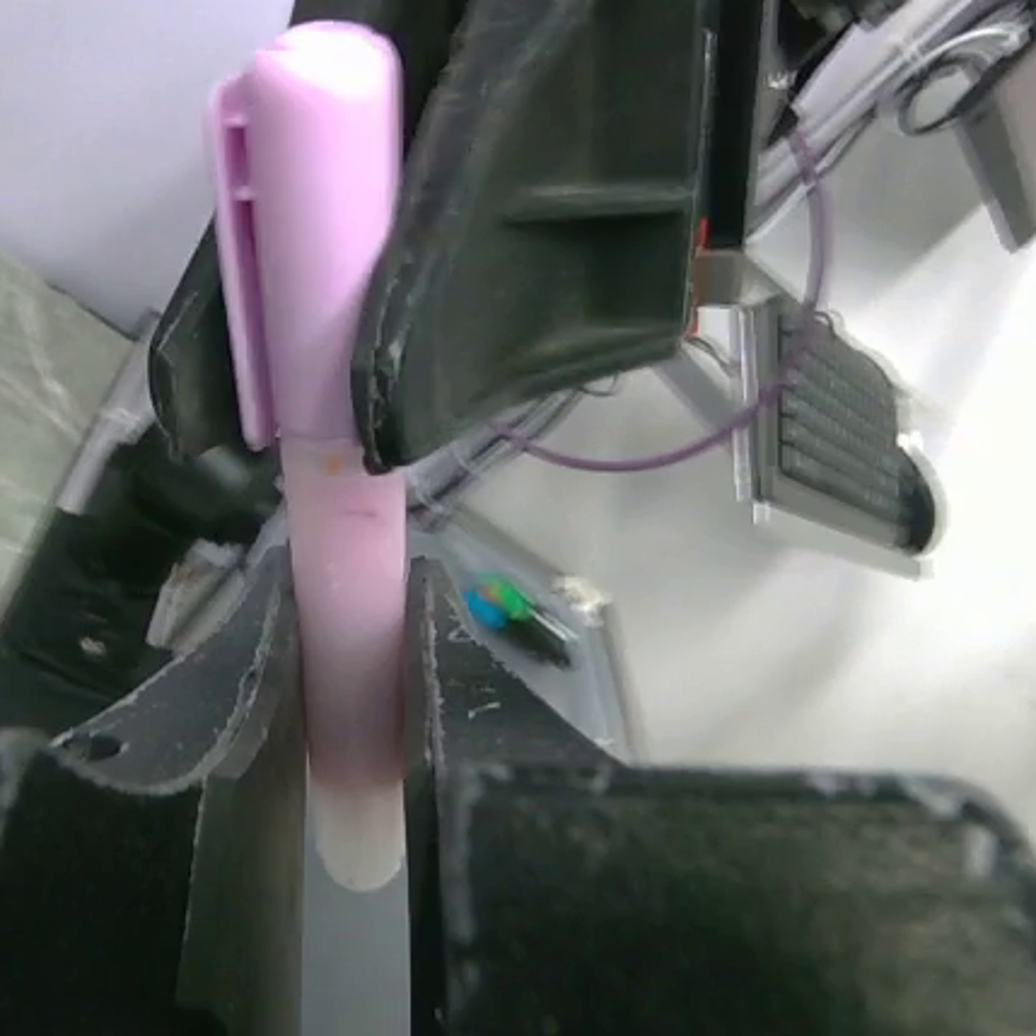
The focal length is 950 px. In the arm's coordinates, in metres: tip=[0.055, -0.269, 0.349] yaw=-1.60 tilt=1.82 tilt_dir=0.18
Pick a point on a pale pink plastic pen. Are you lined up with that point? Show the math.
Pale pink plastic pen: pixel (356, 602)
Where the gripper would land if lowered straight down: (369, 574)
Error right in the picture ≈ -0.012 m
Error up in the picture ≈ -0.031 m
Picture right, in the arm's axes = (cos(yaw), sin(yaw)) = (cos(-1.60), sin(-1.60)) = (-0.029, -1.000)
Picture up, in the arm's axes = (-sin(yaw), cos(yaw)) = (1.000, -0.029)
Move = error right × picture right + error up × picture up = -0.012 × (-0.029, -1.000) + (-0.031) × (1.000, -0.029) = (-0.031, 0.013) m
Goal = tip + move = (0.055, -0.269) + (-0.031, 0.013) = (0.024, -0.256) m
Length of the move = √((-0.031)² + 0.013²) = 0.034 m
Lined up (within 0.02 m)? 0.034 ≥ 0.02, so no
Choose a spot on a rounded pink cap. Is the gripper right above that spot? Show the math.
Rounded pink cap: pixel (315, 240)
Where the gripper would land if lowered straight down: (369, 574)
Error right in the picture ≈ -0.042 m
Error up in the picture ≈ -0.029 m (as if seen from straight overhead; perspective puts the point's pixel above the landing spot)
Picture right, in the arm's axes = (cos(yaw), sin(yaw)) = (cos(-1.60), sin(-1.60)) = (-0.029, -1.000)
Picture up, in the arm's axes = (-sin(yaw), cos(yaw)) = (1.000, -0.029)
Move = error right × picture right + error up × picture up = -0.042 × (-0.029, -1.000) + (-0.029) × (1.000, -0.029) = (-0.028, 0.043) m
Goal = tip + move = (0.055, -0.269) + (-0.028, 0.043) = (0.027, -0.226) m
Length of the move = √((-0.028)² + 0.043²) = 0.051 m
Lined up (within 0.02 m)? 0.051 ≥ 0.02, so no
